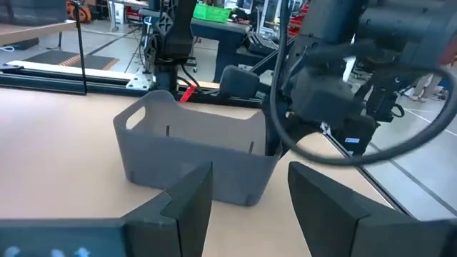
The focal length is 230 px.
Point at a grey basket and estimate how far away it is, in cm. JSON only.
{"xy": [158, 141], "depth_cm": 26.7}
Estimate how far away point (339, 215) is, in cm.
6.5
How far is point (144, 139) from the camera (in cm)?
26.7
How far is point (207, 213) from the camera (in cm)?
9.1
